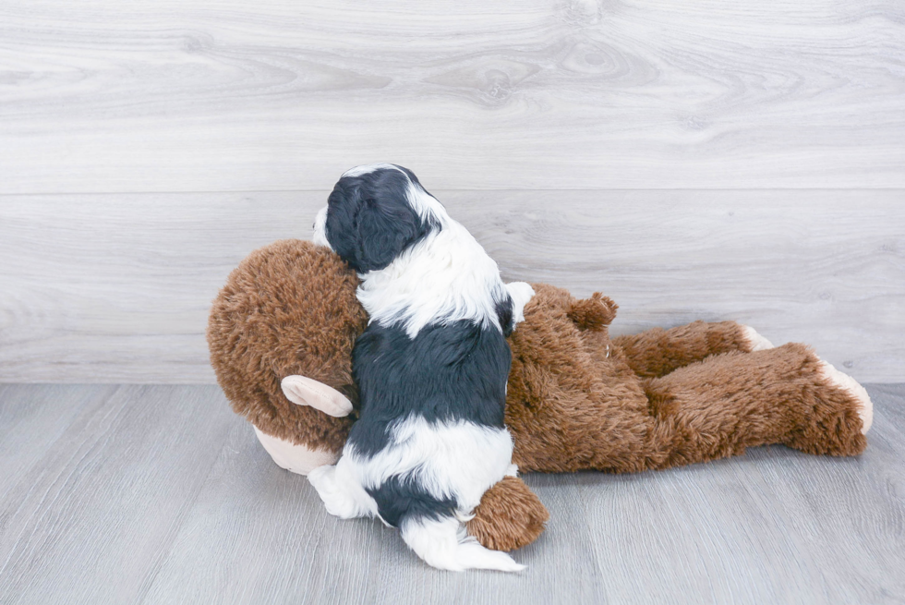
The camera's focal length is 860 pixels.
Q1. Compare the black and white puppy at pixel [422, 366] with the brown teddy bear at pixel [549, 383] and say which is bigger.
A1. brown teddy bear

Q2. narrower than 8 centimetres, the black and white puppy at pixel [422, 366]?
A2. No

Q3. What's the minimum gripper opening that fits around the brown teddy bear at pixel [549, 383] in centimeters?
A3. 21.5

